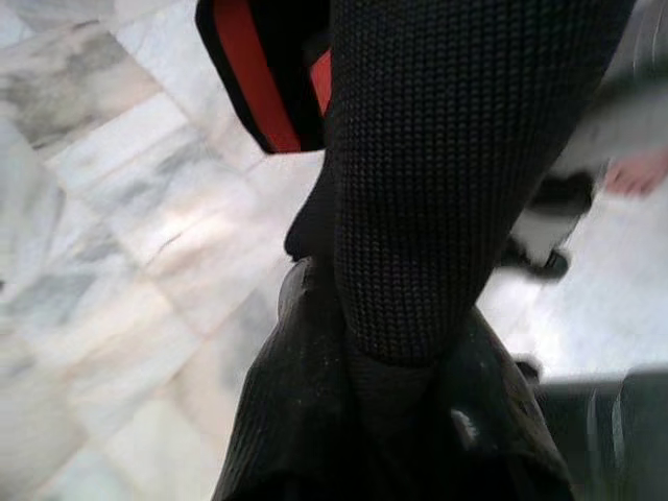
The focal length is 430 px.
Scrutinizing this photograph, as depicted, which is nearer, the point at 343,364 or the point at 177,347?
the point at 343,364

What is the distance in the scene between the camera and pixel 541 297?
71.8 centimetres

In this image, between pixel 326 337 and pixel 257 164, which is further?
pixel 257 164

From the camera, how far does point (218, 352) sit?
77.2 cm

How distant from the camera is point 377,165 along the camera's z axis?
0.178ft

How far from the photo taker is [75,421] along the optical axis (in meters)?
0.787

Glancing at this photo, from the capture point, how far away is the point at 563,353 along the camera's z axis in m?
0.692

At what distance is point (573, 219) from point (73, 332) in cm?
87.7

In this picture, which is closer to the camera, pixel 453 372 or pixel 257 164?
pixel 453 372

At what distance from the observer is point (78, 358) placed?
80.9 centimetres

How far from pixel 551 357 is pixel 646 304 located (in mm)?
184

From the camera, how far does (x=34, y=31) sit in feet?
3.311

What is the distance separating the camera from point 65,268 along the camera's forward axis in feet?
2.797

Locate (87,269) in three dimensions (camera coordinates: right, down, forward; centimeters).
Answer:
(-50.7, 3.8, 84.6)

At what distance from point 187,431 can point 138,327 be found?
0.218 metres

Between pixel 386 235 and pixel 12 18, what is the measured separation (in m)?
1.384

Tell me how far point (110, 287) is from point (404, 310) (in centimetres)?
90.5

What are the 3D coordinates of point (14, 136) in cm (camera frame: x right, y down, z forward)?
(-72.9, -25.8, 94.2)

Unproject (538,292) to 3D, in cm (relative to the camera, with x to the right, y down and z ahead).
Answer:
(34.3, 7.2, 72.1)

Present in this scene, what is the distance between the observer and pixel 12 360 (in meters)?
0.826

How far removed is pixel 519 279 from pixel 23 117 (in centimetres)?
111.0
